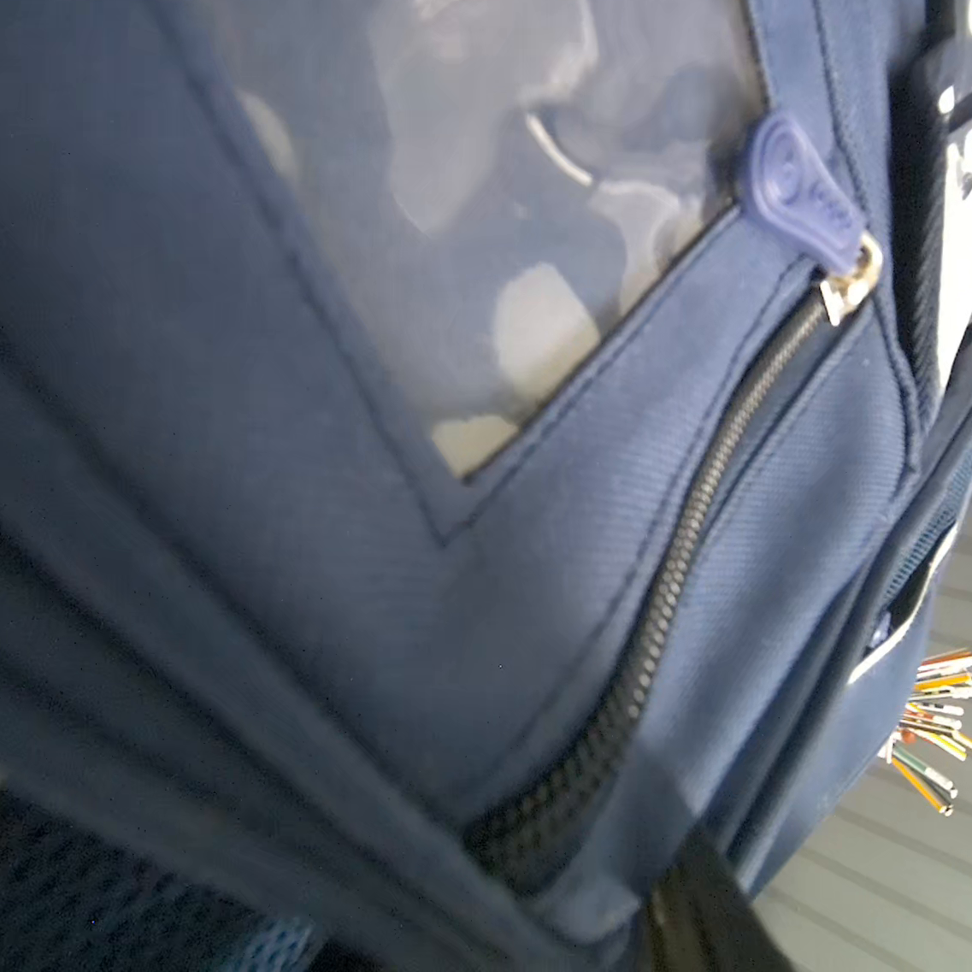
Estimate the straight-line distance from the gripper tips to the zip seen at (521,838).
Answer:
3.9 centimeters
